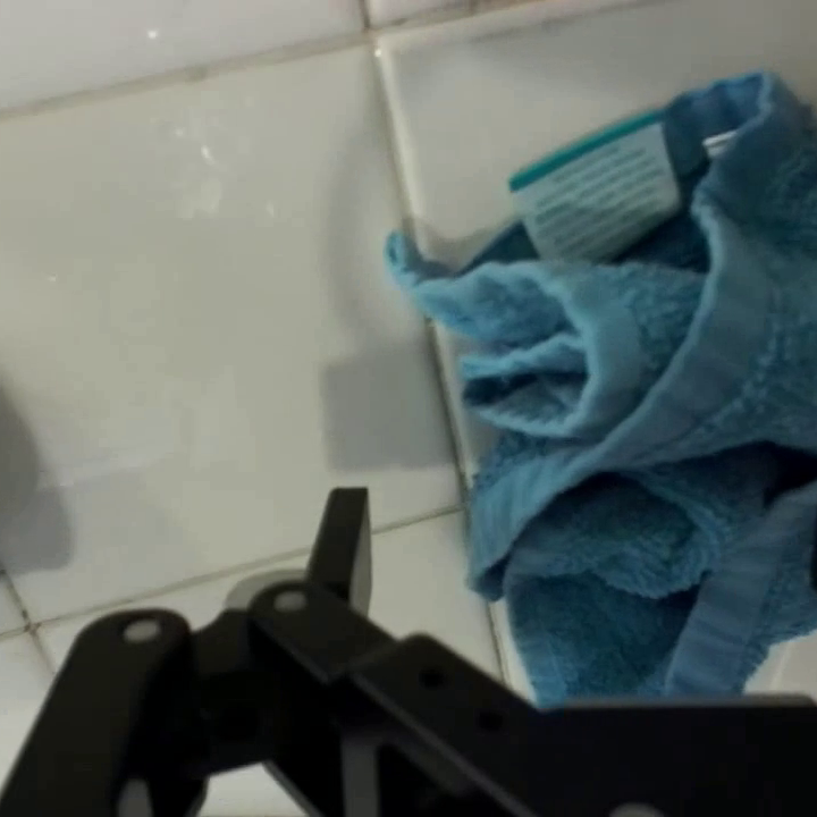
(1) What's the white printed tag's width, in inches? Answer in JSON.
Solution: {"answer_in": 1.3}
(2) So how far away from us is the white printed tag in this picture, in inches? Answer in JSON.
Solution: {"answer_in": 6.9}
